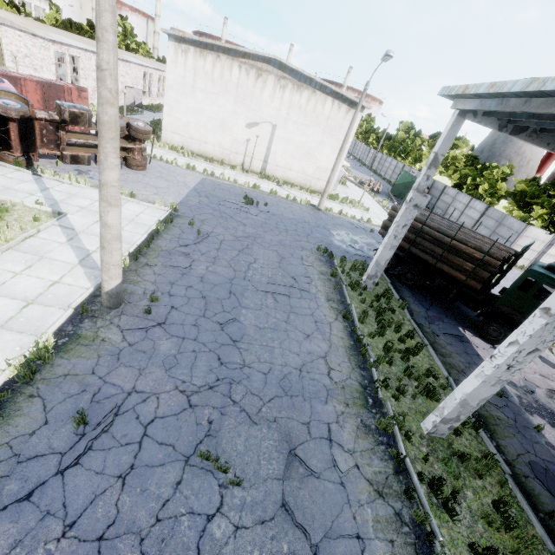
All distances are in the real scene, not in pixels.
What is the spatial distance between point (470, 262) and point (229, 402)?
40.0 feet

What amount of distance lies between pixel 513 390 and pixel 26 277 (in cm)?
1673

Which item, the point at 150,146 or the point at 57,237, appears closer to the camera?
the point at 57,237

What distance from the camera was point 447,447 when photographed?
7430 millimetres

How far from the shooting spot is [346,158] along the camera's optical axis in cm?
6625

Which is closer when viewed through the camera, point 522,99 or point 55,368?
point 55,368

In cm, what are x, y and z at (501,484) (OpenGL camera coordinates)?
(557, -514, -690)

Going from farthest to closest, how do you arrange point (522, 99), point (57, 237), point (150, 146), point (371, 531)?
point (150, 146) → point (57, 237) → point (522, 99) → point (371, 531)

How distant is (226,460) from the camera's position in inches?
221

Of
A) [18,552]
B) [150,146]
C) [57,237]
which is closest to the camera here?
[18,552]

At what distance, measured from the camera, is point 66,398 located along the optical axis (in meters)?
5.64

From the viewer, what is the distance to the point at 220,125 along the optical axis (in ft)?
79.7

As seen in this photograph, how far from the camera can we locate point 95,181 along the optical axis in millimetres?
14672

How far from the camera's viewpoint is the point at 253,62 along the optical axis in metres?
22.0

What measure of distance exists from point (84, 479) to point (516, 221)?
112ft

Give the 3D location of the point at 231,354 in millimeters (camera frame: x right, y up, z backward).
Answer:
(-1317, -2178, -7875)

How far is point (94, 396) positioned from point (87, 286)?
386 centimetres

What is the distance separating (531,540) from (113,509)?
8.11 metres

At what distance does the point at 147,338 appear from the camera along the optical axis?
748 centimetres

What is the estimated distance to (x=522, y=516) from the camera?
6465mm

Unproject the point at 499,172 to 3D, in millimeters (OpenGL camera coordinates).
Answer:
(25675, 12209, -32156)

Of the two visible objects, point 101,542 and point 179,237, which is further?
point 179,237

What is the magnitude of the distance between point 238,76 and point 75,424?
25.6 metres
